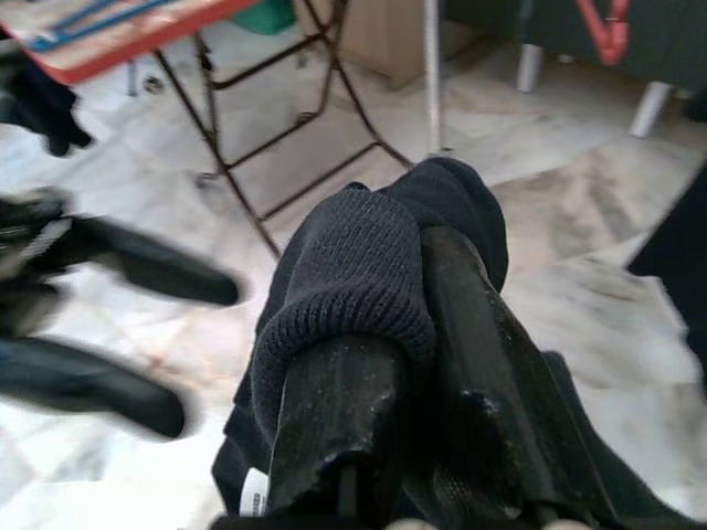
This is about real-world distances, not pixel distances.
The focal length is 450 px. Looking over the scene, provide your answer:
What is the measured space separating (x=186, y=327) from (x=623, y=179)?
1.133 metres

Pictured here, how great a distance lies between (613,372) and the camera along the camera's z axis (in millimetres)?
836

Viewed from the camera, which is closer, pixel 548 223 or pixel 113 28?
pixel 113 28

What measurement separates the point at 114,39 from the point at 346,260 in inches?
22.51

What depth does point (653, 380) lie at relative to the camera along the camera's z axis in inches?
32.33

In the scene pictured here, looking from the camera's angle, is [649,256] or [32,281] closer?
[32,281]

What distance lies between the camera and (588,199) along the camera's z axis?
108.7 cm

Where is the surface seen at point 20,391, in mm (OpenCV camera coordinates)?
(-121, 48, 162)

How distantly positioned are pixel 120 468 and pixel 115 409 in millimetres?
931

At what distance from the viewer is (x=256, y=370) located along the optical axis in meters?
0.065

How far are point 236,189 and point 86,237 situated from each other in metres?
0.880

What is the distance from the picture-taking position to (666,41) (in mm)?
982

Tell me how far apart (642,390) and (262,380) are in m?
0.953

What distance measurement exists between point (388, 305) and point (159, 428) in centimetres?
13.9

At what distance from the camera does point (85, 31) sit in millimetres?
531

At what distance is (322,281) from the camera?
6.3cm

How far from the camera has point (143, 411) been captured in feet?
0.521

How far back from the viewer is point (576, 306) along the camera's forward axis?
0.916 meters

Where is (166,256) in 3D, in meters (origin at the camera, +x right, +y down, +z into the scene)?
(-0.093, -0.002, 0.220)

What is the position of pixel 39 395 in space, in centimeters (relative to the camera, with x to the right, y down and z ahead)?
(-11.4, 4.9, 16.1)

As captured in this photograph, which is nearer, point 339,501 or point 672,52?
point 339,501

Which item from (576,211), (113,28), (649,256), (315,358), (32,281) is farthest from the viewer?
(576,211)

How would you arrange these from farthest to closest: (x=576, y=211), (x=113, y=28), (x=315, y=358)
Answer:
1. (x=576, y=211)
2. (x=113, y=28)
3. (x=315, y=358)
